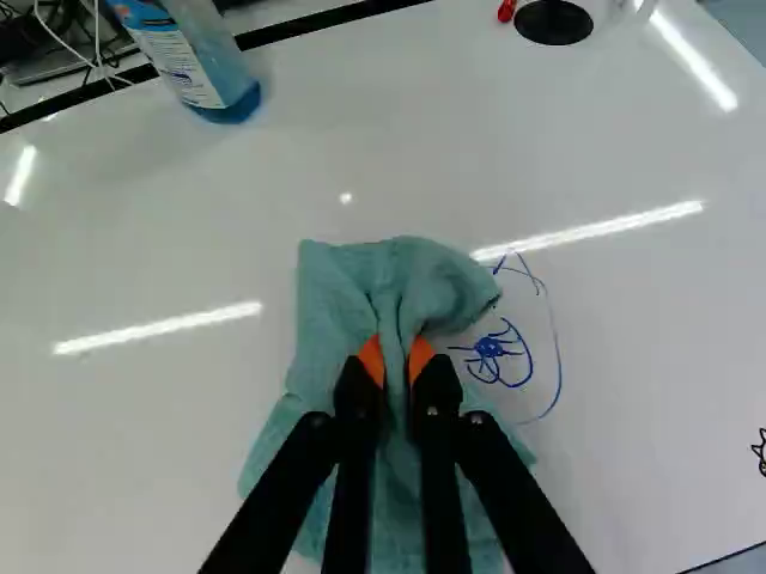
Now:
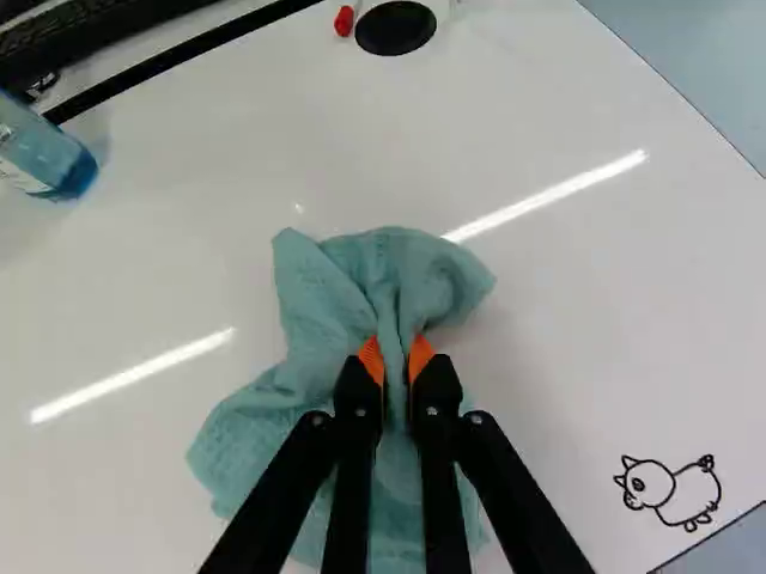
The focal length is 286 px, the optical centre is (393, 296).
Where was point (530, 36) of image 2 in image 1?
[681, 50]
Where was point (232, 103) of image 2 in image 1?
[393, 65]
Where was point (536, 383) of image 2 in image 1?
[685, 351]
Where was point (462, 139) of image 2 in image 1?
[617, 126]
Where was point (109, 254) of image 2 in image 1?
[271, 176]
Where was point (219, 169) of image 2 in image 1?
[379, 119]
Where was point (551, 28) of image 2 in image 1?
[699, 47]
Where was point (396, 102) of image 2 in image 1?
[553, 85]
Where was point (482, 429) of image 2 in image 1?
on the gripper
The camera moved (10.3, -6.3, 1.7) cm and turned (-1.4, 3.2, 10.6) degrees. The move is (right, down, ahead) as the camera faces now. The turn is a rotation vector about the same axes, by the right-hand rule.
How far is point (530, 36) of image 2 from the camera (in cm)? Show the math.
Match in image 1: (681, 50)
Lens distortion: too large to triangulate
Depth by eye: about 28.8 cm
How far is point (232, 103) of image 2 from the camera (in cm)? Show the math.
Match in image 1: (393, 65)
Lens distortion: small
With the camera's turn undone = (393, 65) rotated by (1.4, -3.2, -10.6) degrees = (333, 57)
Disparity in x = 333 - 232 = 101 px
Pixels from centre = 333 - 393 = -60 px
Depth = (focal length * move right - pixels from centre * move ahead) / disparity = (286 * 10.3 - (-60) * 1.7) / 101 = (2945.8 - (-102)) / 101 = 3047.8 / 101 = 30.2 cm
